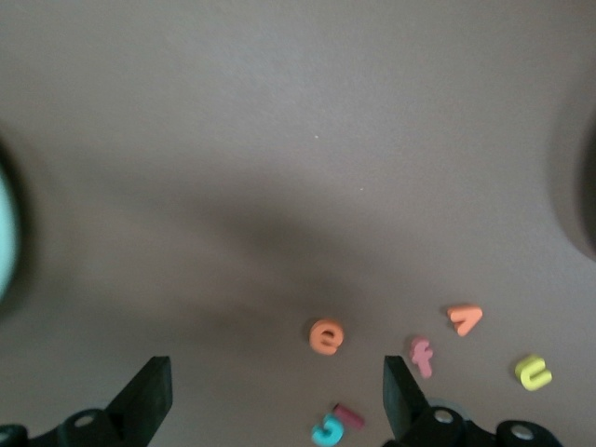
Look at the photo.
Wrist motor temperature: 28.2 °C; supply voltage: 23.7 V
Depth reading at the point at (8, 233) (cm)?
Answer:
23.4 cm
Find the depth of the spot at (114, 187). [cm]
Answer:
25.2 cm
I want to know how far the spot at (579, 55) is from the camera. [cm]
Answer:
24.7 cm
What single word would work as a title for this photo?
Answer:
Scattered
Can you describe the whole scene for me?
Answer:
A camera looks down past a dark gripper at a plain grey-brown surface with a few small, colourful pieces scattered on it, some shaped like letters or numbers. A rounded light teal object is cut off at the left edge, and a dark rounded shape is at the right edge. A soft, blurry shadow falls across the surface.
Can you tell how far the spot at (468, 255) is from the camera (cm)?
Answer:
27.6 cm
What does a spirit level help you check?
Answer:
It helps you check whether a surface is perfectly horizontal or vertical.
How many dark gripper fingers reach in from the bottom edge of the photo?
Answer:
Two
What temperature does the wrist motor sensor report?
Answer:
The wrist motor temperature is 28.2 °C.
